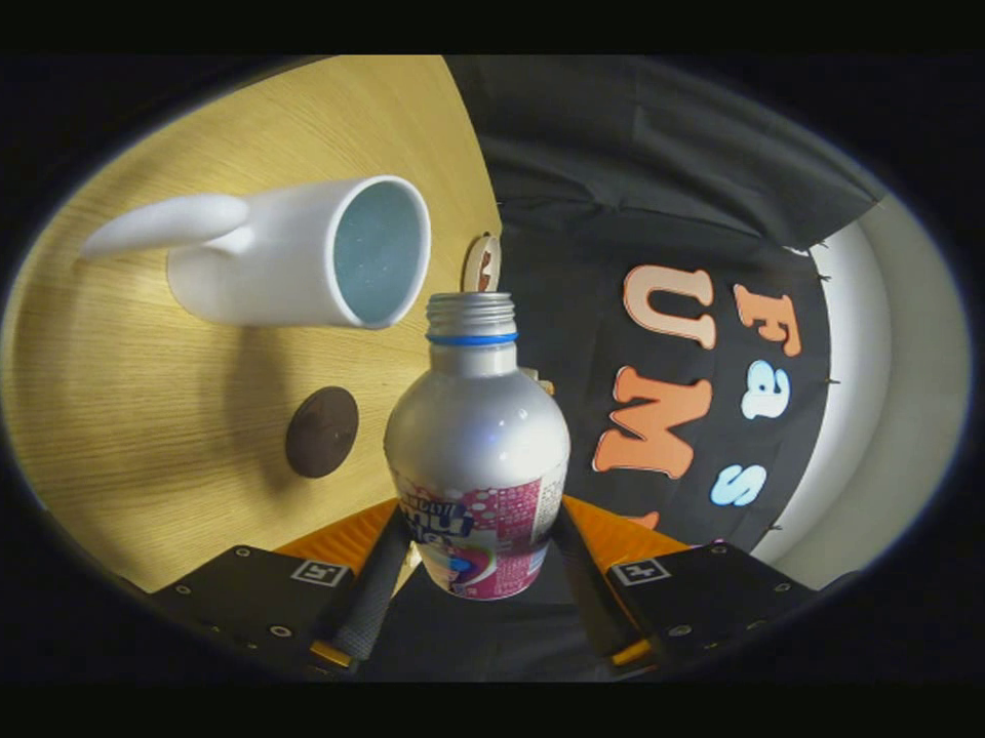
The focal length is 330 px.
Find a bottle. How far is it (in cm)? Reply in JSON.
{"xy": [475, 447], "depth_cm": 9.5}
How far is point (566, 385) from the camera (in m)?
0.794
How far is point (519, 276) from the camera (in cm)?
80.4
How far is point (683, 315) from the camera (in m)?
0.725
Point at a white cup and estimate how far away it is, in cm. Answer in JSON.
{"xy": [306, 254], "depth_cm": 8.3}
